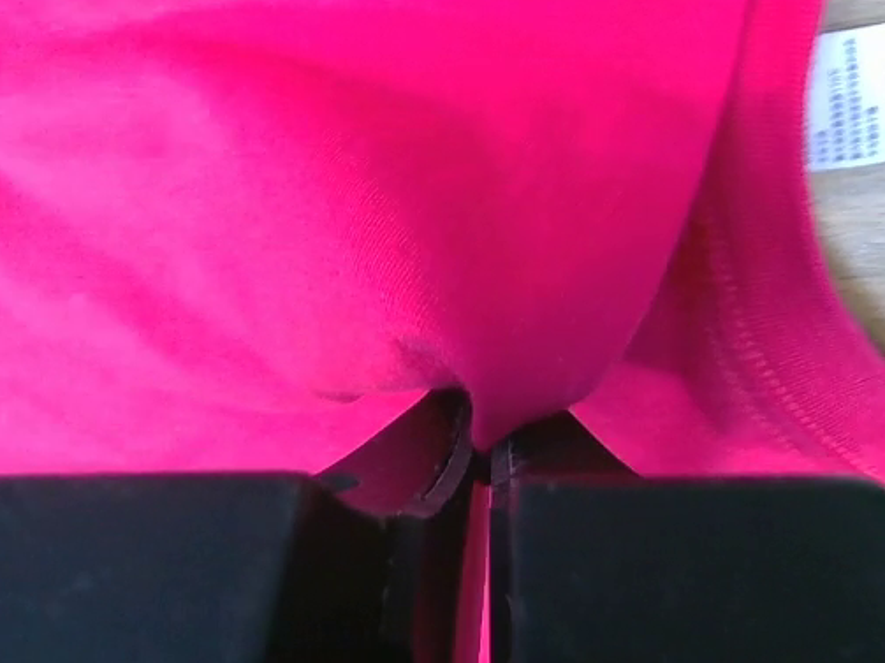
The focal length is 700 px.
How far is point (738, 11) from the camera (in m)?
0.12
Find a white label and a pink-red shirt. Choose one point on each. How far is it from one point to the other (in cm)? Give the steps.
White label: at (870, 95), depth ≈ 12.1 cm
Pink-red shirt: at (486, 185), depth ≈ 12.6 cm
Offset in the image plane ≈ 6.9 cm
Depth offset = 12.6 − 12.1 = 0.5 cm
Distance = √(offset in the image plane² + depth offset²) = √(6.9² + 0.5²) = 6.9 cm
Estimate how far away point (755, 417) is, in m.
0.14
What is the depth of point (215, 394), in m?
0.18
